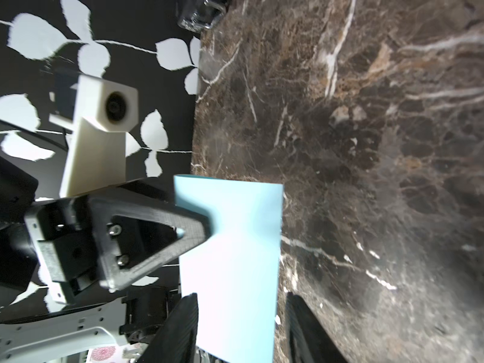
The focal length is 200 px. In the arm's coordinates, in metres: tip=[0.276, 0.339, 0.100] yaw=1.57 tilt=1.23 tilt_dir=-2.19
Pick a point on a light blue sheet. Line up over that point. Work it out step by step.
Light blue sheet: at (230, 269)
Spot straight below the gripper: (364, 280)
Error right in the image ≈ -0.030 m
Error up in the image ≈ 0.006 m
Image right, in the arm's axes = (cos(yaw), sin(yaw)) = (cos(1.57), sin(1.57)) = (0.001, 1.000)
Image up, in the arm's axes = (-sin(yaw), cos(yaw)) = (-1.000, 0.001)
Move = error right * image right + error up * image up = -0.030 * (0.001, 1.000) + 0.006 * (-1.000, 0.001) = (-0.006, -0.030) m
Target = tip + move = (0.276, 0.339) + (-0.006, -0.030) = (0.270, 0.309) m
Distance to move = sqrt((-0.006)^2 + (-0.030)^2) = 0.031 m
Lined up to begin with (within 0.02 m)? 0.031 >= 0.02, so no
